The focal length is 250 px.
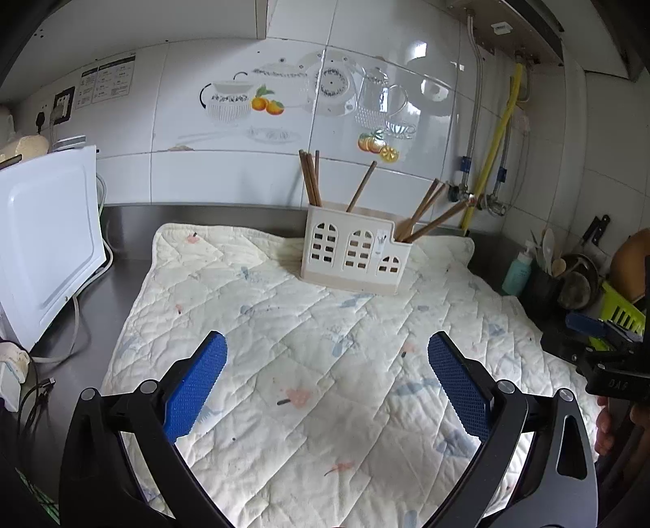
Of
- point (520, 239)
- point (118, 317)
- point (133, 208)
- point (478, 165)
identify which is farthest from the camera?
point (520, 239)

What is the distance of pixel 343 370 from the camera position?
284 millimetres

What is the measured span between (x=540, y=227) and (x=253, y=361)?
0.790 meters

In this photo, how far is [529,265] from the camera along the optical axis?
51.6cm

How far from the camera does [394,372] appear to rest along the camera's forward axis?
0.947 ft

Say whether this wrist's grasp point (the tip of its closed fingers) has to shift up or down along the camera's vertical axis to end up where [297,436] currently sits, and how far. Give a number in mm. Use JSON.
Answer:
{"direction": "down", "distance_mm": 130}

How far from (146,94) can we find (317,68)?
353mm

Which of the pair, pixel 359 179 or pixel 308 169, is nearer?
pixel 308 169

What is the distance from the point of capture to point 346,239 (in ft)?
1.392

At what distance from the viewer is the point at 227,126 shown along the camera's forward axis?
401 millimetres

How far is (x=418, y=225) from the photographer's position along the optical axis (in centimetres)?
57.0

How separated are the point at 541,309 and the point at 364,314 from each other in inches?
19.77

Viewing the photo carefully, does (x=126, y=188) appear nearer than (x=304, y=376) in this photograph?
No

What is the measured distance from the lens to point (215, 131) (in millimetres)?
399

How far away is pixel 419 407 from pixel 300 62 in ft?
1.947

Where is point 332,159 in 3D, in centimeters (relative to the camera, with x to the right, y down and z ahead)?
(1.0, -21.2, 48.3)

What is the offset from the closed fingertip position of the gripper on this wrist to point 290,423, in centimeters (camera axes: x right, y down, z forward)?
(-3.6, 12.3, 7.7)

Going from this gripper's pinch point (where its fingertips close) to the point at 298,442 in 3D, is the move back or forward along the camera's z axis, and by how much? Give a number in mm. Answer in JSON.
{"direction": "forward", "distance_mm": 59}

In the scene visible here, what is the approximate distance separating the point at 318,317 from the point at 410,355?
0.483 feet

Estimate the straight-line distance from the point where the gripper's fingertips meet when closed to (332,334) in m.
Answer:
0.222

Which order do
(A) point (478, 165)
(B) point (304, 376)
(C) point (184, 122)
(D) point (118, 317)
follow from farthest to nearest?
(A) point (478, 165), (C) point (184, 122), (D) point (118, 317), (B) point (304, 376)

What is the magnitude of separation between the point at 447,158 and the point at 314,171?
0.377 m

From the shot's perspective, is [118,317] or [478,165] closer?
[118,317]

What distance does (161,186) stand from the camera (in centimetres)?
41.5

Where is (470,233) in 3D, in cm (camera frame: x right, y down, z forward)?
(40.2, -8.2, 62.3)

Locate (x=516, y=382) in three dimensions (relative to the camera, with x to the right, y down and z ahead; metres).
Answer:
(0.288, 0.183, 0.268)

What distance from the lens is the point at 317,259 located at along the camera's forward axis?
17.60 inches
